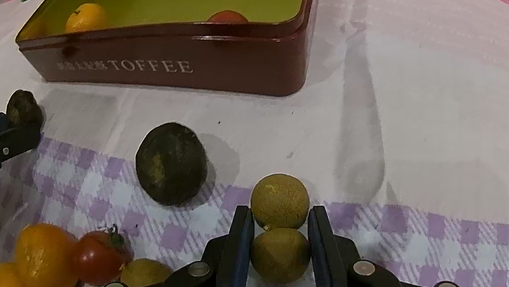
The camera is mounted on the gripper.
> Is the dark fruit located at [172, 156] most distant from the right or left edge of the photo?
right
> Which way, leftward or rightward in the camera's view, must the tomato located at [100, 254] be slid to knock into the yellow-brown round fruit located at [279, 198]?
rightward
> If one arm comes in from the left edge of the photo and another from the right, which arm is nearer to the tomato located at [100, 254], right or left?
left
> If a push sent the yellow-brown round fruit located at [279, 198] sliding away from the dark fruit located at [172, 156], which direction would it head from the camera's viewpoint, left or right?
right
